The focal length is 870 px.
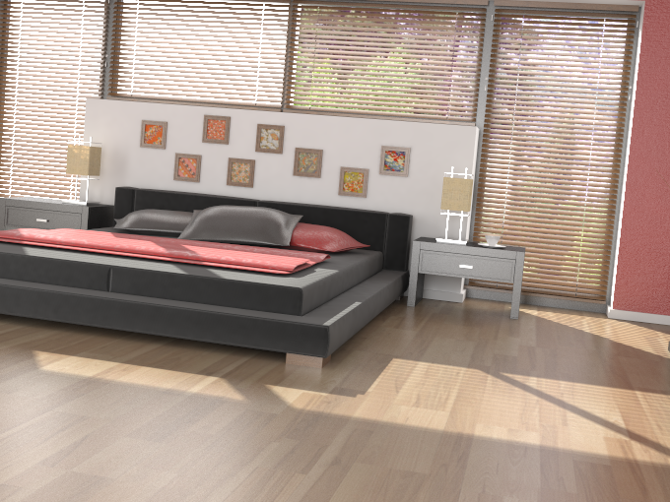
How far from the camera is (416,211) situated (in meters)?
6.00

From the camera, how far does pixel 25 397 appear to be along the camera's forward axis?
292 cm

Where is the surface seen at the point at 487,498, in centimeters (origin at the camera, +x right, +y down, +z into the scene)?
(41, 67, 238)

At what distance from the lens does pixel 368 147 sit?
604 centimetres

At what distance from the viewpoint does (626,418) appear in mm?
3328

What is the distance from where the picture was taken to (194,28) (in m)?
6.61

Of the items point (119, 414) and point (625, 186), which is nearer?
point (119, 414)

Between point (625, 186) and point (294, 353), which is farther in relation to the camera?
point (625, 186)

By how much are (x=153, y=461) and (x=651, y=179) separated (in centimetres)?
433

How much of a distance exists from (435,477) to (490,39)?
4.26 meters

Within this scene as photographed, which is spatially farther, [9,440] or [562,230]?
[562,230]

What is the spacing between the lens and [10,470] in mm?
2271

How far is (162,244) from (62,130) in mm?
2712

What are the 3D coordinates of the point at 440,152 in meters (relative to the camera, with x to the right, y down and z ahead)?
(0.72, -0.67, 5.93)

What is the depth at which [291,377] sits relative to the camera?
11.5 ft

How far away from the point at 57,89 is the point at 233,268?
343 cm

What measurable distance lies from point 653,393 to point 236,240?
2.64 metres

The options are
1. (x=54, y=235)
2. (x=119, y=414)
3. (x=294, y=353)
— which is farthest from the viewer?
(x=54, y=235)

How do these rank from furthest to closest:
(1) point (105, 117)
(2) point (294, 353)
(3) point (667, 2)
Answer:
1. (1) point (105, 117)
2. (3) point (667, 2)
3. (2) point (294, 353)

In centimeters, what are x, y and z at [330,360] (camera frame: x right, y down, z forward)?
(-2, 48, 386)

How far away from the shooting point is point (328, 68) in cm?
641

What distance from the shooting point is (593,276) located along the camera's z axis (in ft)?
19.8

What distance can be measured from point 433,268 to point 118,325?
7.63ft
